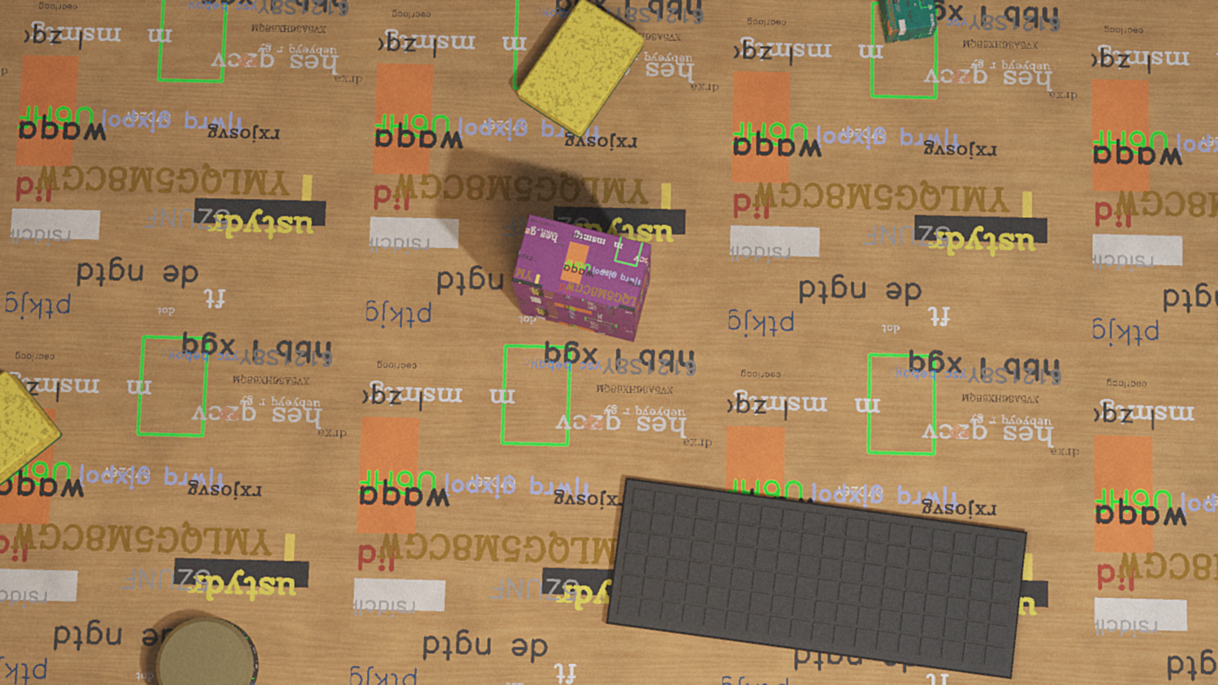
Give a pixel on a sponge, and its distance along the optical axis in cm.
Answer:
(580, 68), 198.3 cm

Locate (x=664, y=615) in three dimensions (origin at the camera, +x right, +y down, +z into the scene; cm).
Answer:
(4.8, 24.0, 191.6)

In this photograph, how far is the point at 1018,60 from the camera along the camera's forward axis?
2004mm

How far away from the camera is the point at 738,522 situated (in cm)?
193.1

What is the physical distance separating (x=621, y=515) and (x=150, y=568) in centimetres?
42.2

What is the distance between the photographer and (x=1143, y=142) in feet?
6.534

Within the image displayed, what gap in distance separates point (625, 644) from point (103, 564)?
1.540ft

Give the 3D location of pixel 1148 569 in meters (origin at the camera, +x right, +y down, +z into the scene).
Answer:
(0.478, 0.201, 1.934)

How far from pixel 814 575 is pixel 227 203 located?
24.76 inches

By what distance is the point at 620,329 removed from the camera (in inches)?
75.26

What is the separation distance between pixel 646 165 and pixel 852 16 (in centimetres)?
23.6

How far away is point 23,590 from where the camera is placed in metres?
1.944

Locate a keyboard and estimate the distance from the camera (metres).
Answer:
(818, 578), 1.922 metres

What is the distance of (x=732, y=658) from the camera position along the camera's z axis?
6.322 ft

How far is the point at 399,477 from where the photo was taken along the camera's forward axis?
6.412 ft

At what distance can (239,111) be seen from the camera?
78.99 inches
